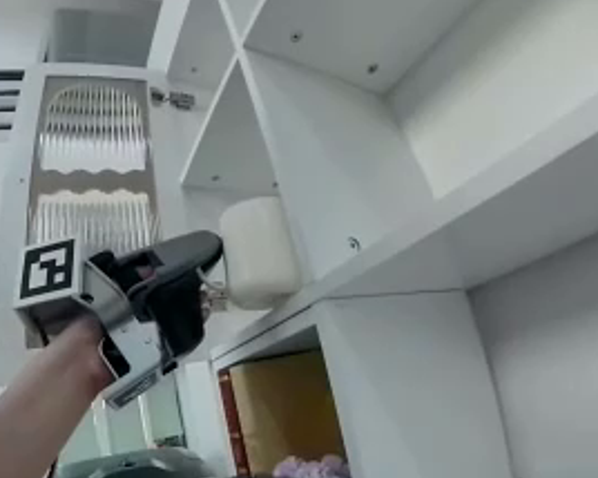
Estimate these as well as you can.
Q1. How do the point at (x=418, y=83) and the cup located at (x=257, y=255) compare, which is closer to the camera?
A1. the cup located at (x=257, y=255)

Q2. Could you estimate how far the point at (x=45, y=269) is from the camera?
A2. 23.8 cm

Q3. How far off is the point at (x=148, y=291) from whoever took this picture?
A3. 27.7 cm

